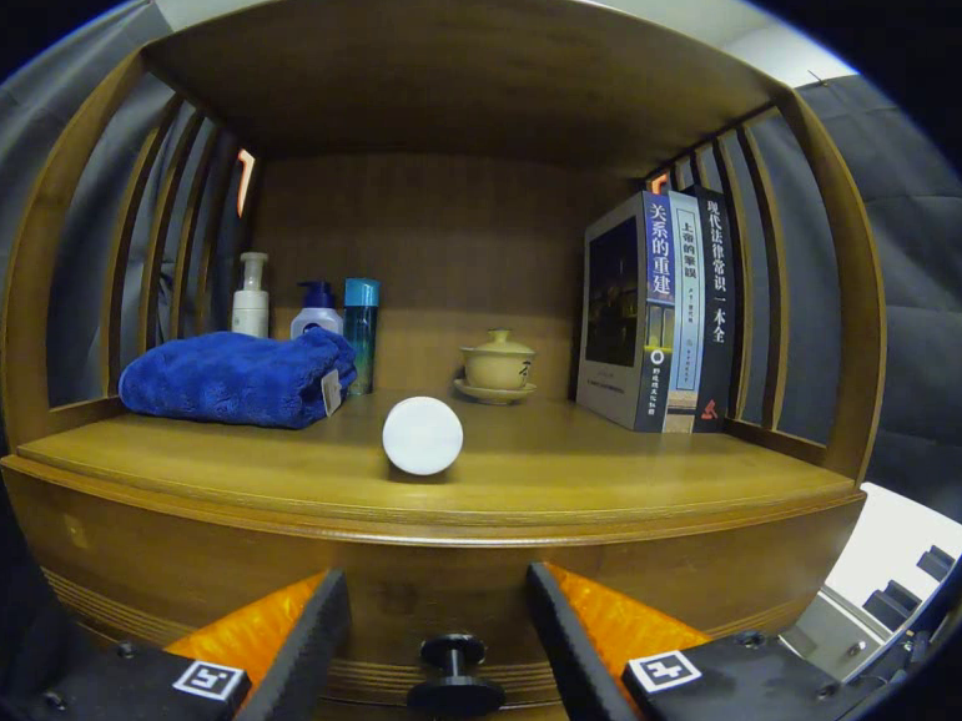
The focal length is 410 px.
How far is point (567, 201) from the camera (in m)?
0.506
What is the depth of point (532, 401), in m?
0.518
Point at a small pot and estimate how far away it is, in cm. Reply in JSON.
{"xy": [495, 361], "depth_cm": 45.8}
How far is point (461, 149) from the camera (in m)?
0.456
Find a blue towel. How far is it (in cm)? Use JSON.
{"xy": [223, 376], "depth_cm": 29.6}
